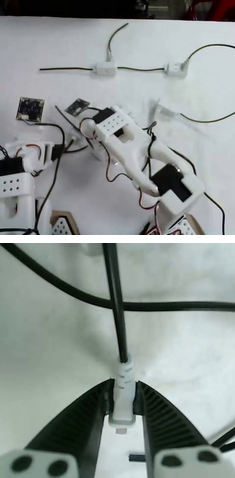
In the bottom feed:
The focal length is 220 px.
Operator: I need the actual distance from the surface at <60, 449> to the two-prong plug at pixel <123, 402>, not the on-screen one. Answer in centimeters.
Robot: I get 4.3 centimeters.
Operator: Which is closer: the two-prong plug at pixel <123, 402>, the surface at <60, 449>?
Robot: The closer one is the surface at <60, 449>.
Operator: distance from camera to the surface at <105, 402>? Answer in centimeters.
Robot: Looks like 11.3 centimeters.
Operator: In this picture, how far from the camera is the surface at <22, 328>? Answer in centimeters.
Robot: 12.1 centimeters.
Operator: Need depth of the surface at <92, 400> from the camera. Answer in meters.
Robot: It's 0.108 meters away.
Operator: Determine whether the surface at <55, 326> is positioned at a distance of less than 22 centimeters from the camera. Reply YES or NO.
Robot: YES.
